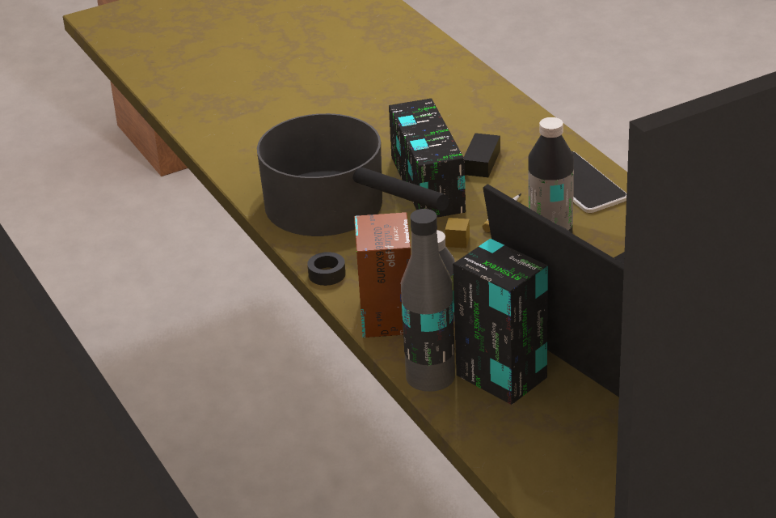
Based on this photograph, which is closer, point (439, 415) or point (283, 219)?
point (439, 415)

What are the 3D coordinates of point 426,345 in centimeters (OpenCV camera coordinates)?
(4.5, 10.1, 199.6)

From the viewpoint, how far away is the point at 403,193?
2.20 m

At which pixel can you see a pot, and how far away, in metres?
(323, 157), 2.437 metres

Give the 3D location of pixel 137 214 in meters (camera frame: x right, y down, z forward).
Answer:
(-0.593, -0.106, 4.045)

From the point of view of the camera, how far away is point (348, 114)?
2585 millimetres

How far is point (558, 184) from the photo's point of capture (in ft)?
7.29

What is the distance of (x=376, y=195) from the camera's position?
92.03 inches

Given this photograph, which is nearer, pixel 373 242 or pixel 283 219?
pixel 373 242

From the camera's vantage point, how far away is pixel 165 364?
356.6cm

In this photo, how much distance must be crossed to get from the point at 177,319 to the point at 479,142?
4.615 feet

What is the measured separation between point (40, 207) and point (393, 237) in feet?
7.17

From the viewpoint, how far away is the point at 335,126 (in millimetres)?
2406

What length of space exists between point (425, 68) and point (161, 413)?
43.04 inches

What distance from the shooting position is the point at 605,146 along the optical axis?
4194 millimetres

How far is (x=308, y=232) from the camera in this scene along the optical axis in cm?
231.8

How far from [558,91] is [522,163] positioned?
2015 mm

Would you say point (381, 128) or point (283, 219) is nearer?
point (283, 219)
